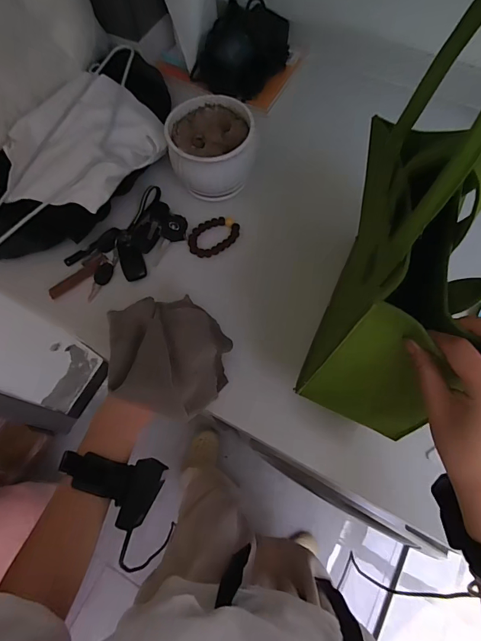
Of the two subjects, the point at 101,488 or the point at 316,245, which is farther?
the point at 316,245

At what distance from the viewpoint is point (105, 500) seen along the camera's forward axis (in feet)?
1.322

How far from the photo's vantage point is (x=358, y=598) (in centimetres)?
116.6

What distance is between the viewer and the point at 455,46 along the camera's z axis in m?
0.325

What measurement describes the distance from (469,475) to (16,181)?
0.699 m

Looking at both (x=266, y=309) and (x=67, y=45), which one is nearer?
(x=266, y=309)

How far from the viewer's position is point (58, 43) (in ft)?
2.076

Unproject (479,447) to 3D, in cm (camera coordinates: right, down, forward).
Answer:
(17.2, 9.1, 27.9)

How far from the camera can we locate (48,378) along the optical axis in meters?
1.208

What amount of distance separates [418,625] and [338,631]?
3.097 ft

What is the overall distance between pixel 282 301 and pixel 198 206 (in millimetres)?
216

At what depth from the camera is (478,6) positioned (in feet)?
0.971

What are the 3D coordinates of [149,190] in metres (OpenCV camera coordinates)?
(-0.151, -0.216, 0.646)

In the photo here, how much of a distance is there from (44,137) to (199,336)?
431 millimetres

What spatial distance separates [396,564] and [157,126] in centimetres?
136.2

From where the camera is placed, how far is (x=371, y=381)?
41.0 cm

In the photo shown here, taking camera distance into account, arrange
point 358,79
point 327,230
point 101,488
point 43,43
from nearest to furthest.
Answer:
point 101,488, point 327,230, point 43,43, point 358,79

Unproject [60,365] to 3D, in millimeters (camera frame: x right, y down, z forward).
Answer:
(-562, 142, 1213)

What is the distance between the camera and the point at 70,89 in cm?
65.9

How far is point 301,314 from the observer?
570mm

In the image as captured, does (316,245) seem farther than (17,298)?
No

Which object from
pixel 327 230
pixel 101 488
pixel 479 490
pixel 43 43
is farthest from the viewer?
pixel 43 43

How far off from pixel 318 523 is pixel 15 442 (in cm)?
101.5
